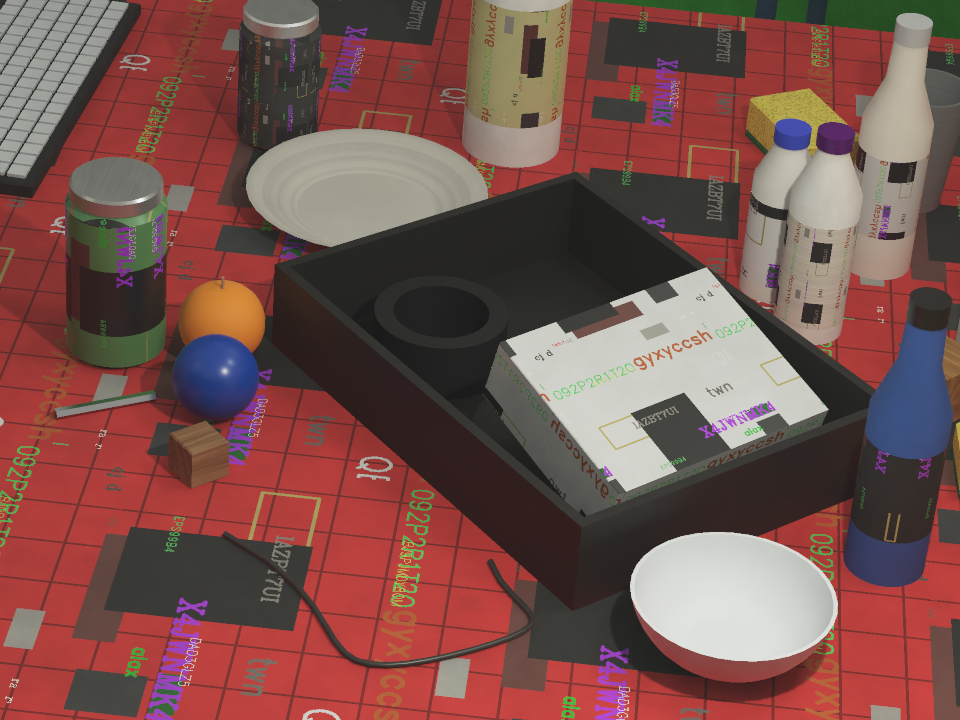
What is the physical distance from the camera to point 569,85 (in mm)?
2775

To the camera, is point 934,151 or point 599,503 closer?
point 599,503

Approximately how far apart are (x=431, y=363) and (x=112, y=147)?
0.470 m

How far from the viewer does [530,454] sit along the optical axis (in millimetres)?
2202

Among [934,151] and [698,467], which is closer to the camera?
[698,467]

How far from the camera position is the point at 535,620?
2.098 m

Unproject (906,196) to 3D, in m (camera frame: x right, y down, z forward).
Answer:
(0.357, -0.137, 2.479)

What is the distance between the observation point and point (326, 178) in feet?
8.506

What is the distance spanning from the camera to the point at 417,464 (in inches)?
88.10

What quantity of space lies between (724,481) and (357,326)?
0.318 m

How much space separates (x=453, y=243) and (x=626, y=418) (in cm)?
32.5

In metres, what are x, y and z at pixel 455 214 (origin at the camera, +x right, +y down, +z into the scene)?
(-0.020, -0.119, 2.418)

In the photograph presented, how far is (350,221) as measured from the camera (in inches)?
99.79

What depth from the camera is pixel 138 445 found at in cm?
224.7

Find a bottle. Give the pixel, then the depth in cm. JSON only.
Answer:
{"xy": [820, 239], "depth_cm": 237.3}

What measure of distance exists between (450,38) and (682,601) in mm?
887

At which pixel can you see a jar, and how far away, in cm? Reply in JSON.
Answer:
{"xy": [116, 263], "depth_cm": 226.9}

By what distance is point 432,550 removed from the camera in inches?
85.15

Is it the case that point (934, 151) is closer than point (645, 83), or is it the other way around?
point (934, 151)
